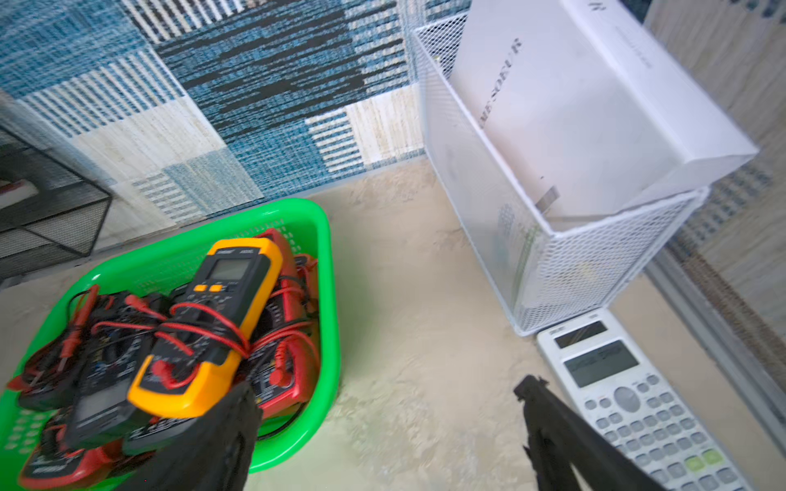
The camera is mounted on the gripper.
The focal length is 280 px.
<question>How far am I from the yellow multimeter, measured at the fingertips? (Unit: centimeters) Digits only.</question>
<answer>18.5</answer>
<question>you're the gripper. is the white calculator less than 50 centimetres from your fingertips?</question>
<answer>yes</answer>
<question>Distance from the end of the fingers to the basket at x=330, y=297, please. (Unit: centimeters) Digits only.</question>
<answer>18.2</answer>
